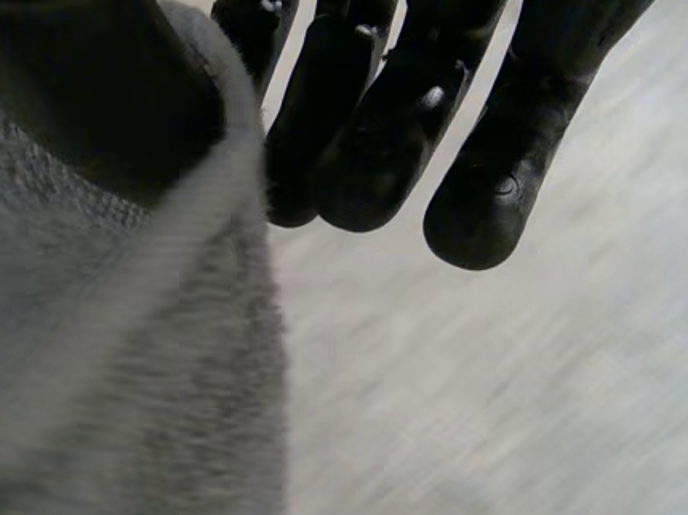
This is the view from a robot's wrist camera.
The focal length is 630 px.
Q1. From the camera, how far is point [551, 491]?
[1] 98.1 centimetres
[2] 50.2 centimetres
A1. 2

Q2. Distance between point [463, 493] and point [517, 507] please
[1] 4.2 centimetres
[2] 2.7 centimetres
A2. 1

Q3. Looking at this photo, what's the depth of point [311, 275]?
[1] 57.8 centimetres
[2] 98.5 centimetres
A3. 1

